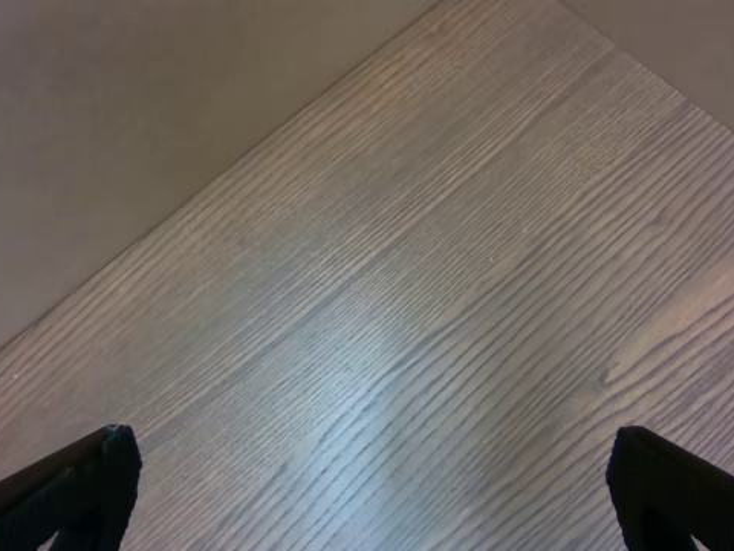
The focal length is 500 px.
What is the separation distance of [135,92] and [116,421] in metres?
0.279

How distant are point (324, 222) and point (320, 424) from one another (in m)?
0.183

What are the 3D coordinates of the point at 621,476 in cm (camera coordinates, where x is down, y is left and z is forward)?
(3.7, -4.7, 9.1)

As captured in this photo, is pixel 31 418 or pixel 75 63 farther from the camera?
pixel 31 418

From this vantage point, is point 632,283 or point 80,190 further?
point 632,283

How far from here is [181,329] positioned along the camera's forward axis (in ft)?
1.492

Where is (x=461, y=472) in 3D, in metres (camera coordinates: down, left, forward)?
(0.159, -0.076, 0.400)

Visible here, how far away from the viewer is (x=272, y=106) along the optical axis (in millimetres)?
468

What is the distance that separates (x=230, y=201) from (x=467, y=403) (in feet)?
0.953

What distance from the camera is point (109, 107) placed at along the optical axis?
351 millimetres

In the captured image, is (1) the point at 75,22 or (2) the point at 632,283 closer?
(1) the point at 75,22

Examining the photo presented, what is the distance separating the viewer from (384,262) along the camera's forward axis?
0.455 m

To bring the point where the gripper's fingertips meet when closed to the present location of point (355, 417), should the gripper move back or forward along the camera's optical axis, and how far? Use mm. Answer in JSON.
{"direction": "forward", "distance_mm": 325}

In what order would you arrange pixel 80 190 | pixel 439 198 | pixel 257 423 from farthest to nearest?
pixel 439 198, pixel 257 423, pixel 80 190

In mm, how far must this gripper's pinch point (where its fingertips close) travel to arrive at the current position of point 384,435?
334

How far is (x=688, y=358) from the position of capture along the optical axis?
408mm

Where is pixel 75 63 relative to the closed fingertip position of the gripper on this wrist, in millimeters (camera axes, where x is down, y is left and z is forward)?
(-169, 184, 215)

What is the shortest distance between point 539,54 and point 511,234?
199 millimetres

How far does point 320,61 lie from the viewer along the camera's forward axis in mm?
468

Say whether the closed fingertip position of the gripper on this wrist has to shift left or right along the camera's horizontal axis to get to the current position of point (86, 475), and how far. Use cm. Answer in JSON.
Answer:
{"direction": "left", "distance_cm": 4.5}

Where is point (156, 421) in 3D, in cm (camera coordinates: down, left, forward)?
(12.8, 18.5, 43.4)

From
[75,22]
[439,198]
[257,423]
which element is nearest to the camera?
[75,22]

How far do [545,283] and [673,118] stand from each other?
20.9 cm

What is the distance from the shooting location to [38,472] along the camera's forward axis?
72mm

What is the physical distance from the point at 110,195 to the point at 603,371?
1.432ft

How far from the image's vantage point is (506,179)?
466mm

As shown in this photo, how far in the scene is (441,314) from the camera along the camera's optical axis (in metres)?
0.437
